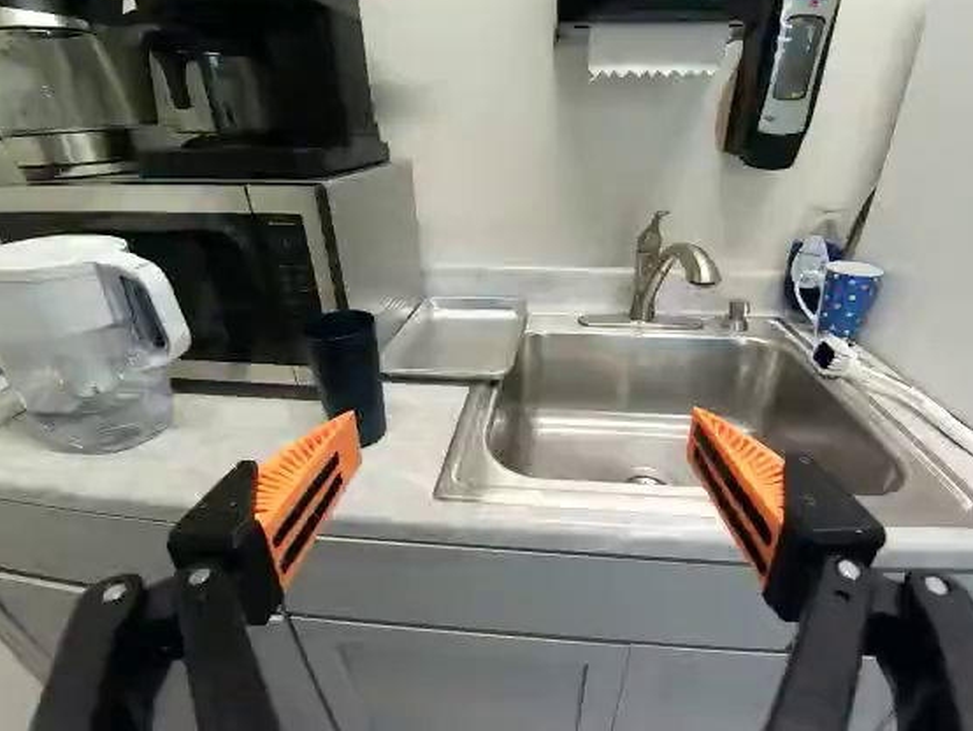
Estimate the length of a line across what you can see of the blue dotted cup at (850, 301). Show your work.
Real size ~ 8.9 cm
Endpoints: (823, 288), (868, 311)
Size in pixels = sqrt((868 - 823)**2 + (311 - 288)**2) = 51 px
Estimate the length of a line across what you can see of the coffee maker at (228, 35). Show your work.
Real size ~ 28.1 cm
Endpoints: (143, 44), (358, 22)
Size in pixels = sqrt((358 - 143)**2 + (44 - 22)**2) = 216 px
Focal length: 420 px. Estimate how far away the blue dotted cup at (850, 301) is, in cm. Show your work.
Distance from the camera = focal length * real size / size in pixels = 420 * 8.9 / 51 = 73.3 cm
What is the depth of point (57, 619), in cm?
56.9
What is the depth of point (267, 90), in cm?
61.8
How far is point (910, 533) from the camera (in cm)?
43.3
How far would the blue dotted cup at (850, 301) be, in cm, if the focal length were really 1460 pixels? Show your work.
Distance from the camera = focal length * real size / size in pixels = 1460 * 8.9 / 51 = 254.8 cm
